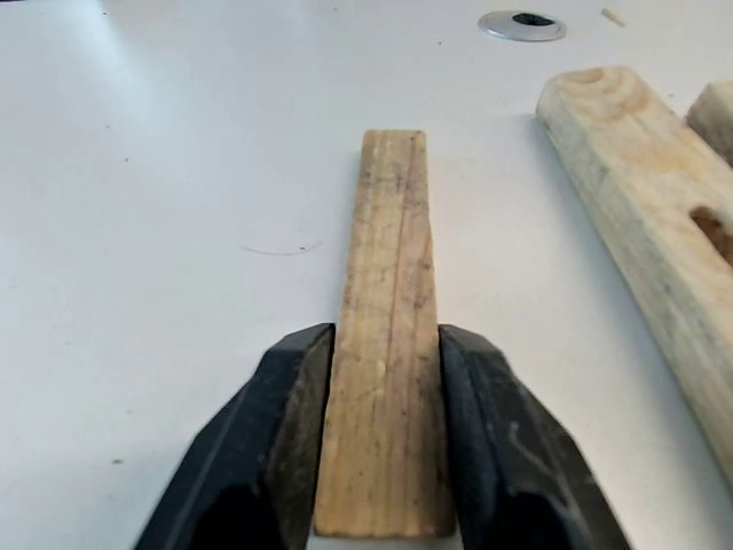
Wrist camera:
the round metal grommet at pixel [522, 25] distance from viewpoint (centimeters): 24.1
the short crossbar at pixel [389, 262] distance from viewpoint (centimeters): 10.9
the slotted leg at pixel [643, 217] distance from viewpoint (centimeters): 10.7
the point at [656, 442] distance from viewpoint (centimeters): 8.9
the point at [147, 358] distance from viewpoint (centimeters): 10.8
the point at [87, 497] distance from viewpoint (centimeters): 8.6
